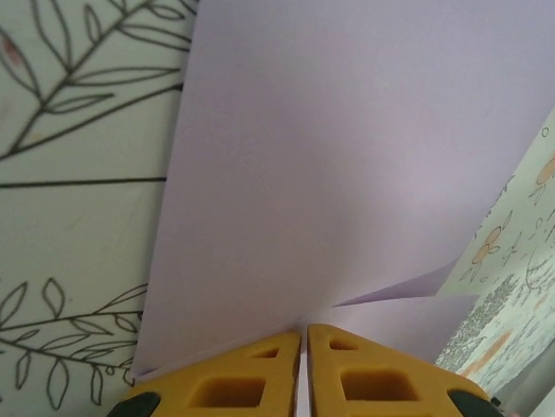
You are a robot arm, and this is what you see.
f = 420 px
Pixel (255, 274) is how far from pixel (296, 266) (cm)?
roughly 0.9 centimetres
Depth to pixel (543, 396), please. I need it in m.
Approximately 0.684 metres.
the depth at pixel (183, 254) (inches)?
2.3 inches, roughly.
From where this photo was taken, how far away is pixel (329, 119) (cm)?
6.1 centimetres or so.
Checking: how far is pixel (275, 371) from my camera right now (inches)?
Maybe 2.8 inches.
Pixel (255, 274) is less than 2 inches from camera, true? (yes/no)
no
